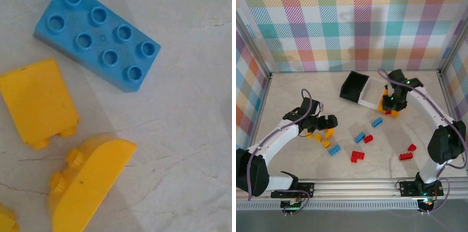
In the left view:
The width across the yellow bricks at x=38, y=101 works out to 3.1 cm.
